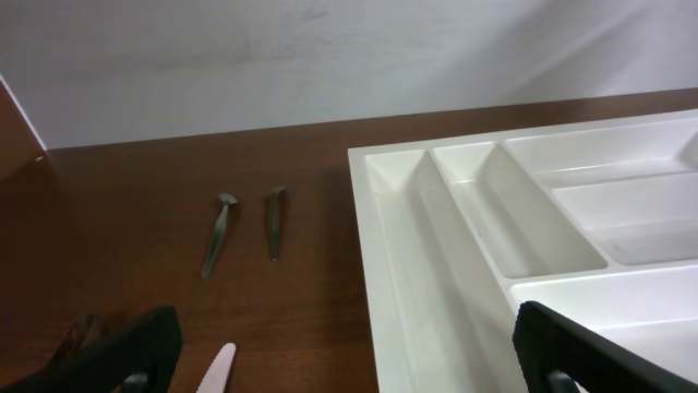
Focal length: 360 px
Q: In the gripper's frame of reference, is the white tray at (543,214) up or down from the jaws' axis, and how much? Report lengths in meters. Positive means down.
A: 0.083
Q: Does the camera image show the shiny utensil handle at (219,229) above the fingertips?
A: yes
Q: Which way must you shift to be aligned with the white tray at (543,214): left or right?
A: right
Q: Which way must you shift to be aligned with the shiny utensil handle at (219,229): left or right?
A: left
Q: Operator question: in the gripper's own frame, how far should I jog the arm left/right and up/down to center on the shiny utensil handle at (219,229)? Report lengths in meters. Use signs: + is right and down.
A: [-0.146, 0.134]
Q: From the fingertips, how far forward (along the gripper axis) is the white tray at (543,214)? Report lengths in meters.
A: 0.212
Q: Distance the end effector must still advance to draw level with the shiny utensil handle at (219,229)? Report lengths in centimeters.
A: 26.7
